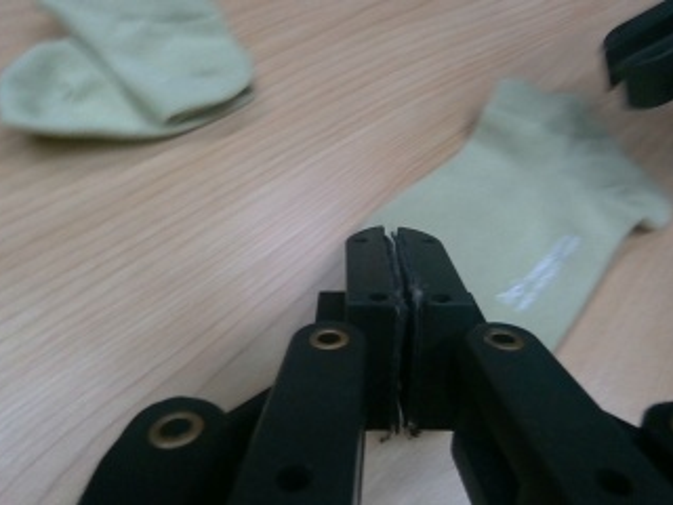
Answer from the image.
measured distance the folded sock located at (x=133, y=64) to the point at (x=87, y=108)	3 cm.
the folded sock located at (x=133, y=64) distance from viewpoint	19 cm.
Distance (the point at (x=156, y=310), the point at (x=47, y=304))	3 cm.
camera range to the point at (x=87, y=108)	18 cm.
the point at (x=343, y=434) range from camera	6 cm.
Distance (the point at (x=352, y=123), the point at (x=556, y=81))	14 cm.
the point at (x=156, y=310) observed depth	14 cm.
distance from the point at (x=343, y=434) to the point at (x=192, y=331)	9 cm.
